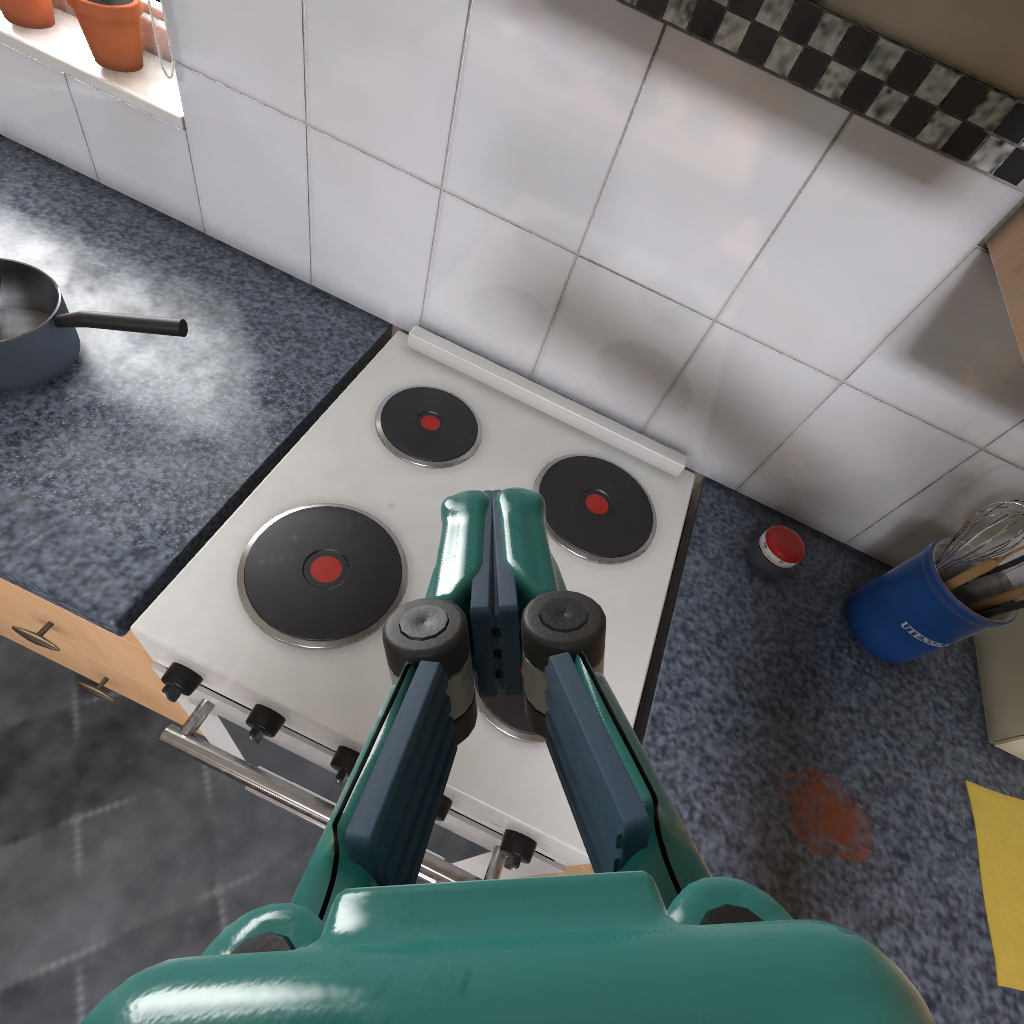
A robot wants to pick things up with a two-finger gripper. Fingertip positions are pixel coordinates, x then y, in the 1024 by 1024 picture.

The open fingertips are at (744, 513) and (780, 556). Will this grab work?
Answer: No

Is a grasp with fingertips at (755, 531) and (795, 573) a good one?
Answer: Yes

